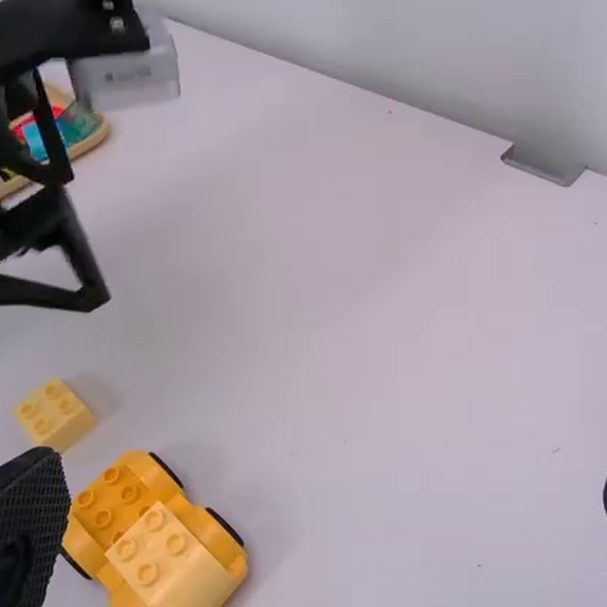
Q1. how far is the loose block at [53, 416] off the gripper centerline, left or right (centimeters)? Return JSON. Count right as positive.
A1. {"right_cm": -16}

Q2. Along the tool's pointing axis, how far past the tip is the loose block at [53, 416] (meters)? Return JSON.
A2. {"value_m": 0.19}

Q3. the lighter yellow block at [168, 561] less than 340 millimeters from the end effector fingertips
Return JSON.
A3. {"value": true}

